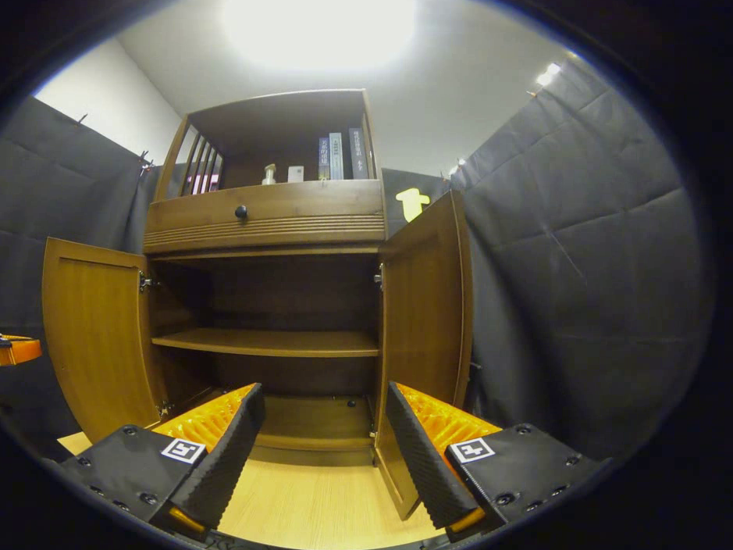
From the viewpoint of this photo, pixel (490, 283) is 1.05 metres away.
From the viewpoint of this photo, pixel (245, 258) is 0.48 metres away.
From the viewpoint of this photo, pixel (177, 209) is 0.42 metres away.
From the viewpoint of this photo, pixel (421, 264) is 0.28 metres away.
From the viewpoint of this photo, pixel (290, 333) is 0.62 metres away.
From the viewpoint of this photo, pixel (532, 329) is 0.76 metres away.
